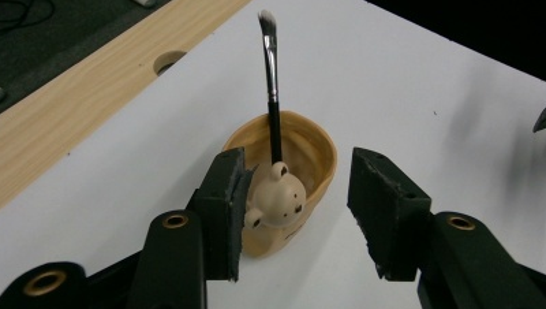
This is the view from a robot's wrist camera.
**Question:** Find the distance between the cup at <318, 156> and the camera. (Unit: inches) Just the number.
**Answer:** 8.1

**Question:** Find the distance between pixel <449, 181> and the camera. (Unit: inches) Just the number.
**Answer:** 11.2

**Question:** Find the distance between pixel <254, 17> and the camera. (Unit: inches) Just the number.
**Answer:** 14.7

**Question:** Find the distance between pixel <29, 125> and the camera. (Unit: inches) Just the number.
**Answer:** 11.0

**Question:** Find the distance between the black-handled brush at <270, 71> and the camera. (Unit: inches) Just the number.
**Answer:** 7.2

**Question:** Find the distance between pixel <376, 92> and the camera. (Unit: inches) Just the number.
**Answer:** 13.1

